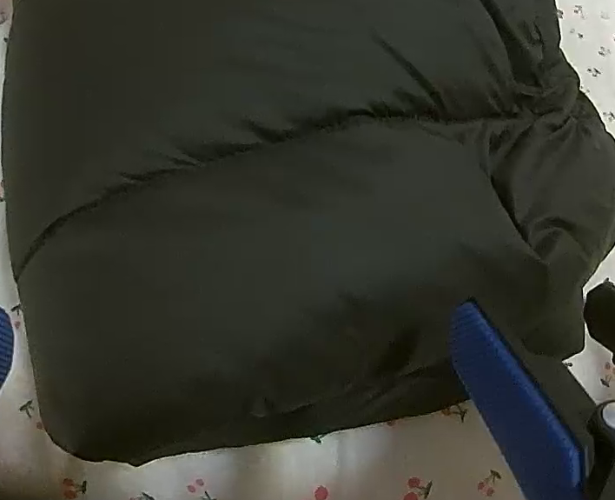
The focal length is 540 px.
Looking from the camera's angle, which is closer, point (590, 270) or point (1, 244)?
point (590, 270)

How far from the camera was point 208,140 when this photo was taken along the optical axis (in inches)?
5.43

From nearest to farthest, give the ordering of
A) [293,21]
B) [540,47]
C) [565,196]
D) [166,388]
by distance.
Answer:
[166,388]
[293,21]
[565,196]
[540,47]

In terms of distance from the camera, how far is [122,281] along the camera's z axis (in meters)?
0.128

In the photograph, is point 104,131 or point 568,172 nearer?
point 104,131

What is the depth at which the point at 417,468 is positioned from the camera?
226mm

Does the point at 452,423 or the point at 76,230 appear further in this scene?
the point at 452,423

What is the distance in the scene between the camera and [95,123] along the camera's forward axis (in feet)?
0.461

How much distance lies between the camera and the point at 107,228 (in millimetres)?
132

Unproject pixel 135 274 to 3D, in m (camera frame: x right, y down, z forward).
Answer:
(-0.042, 0.007, 0.128)

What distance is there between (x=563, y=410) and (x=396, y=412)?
5.70 inches

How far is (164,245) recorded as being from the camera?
0.425 ft

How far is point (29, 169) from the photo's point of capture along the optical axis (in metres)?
0.144

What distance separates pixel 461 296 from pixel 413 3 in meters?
0.099

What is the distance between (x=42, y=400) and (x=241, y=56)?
0.113 meters

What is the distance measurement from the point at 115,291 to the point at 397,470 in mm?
159

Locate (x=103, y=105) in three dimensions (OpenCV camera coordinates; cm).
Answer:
(-5.8, -4.1, 14.2)

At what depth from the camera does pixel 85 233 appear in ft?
0.437

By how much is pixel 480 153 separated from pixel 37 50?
0.507 feet

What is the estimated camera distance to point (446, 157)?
0.498ft

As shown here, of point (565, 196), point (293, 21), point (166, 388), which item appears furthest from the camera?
point (565, 196)

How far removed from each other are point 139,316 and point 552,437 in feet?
0.309

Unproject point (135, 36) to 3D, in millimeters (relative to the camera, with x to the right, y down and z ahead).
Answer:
(-52, -65, 148)
